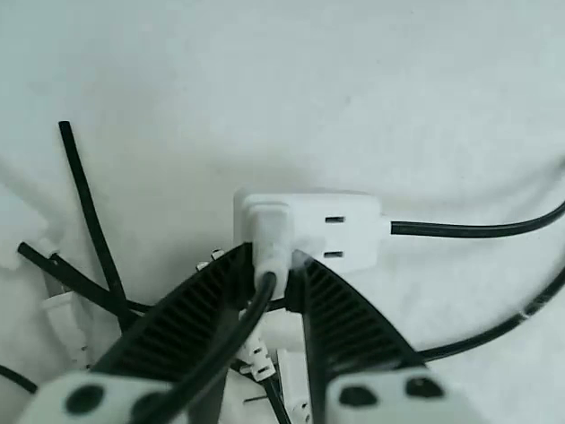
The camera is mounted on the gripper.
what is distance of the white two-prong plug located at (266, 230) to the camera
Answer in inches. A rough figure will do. 5
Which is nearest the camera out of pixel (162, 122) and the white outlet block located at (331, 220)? white outlet block located at (331, 220)
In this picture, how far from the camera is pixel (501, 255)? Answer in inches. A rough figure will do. 8
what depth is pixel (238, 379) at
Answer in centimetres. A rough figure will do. 18
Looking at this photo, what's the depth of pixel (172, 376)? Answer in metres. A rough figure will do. 0.08
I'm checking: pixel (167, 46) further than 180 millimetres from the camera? yes
